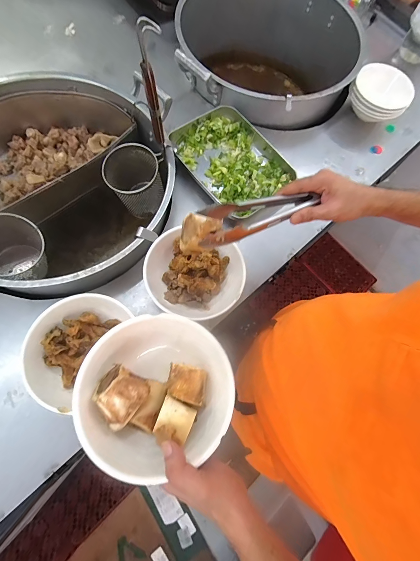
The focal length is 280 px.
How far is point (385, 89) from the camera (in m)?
0.65
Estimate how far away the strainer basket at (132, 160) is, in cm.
55.6
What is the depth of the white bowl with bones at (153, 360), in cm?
34.8
